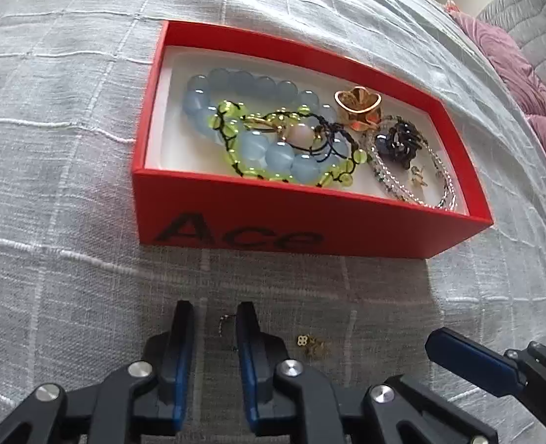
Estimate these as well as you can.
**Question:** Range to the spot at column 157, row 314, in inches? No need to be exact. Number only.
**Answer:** 4

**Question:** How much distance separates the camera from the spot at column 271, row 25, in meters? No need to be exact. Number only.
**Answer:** 0.23

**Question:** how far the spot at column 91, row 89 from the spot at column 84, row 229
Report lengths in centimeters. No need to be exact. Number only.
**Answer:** 9

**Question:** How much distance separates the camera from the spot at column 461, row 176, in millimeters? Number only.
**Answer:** 160

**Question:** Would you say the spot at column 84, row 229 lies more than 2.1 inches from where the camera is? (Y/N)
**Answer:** Y.

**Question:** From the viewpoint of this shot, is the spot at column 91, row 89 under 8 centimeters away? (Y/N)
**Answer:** N.

